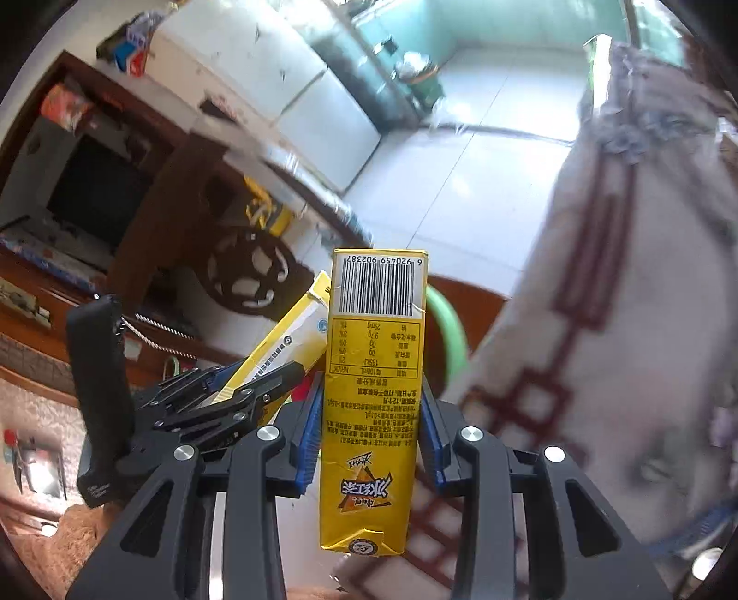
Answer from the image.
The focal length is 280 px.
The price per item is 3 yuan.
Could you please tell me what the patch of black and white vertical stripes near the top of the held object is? It is a barcode.
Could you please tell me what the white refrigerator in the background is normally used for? Keeping food and drinks cold.
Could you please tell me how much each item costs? 3 yuan.
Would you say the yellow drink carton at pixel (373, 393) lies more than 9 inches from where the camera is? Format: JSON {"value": false}
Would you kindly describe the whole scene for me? A black gripper is holding a yellow carton upside down in a home, with another yellow carton just behind it. Dark wooden furniture and a white refrigerator stand to the left on a pale tiled floor. A light patterned fabric surface fills much of the right side.
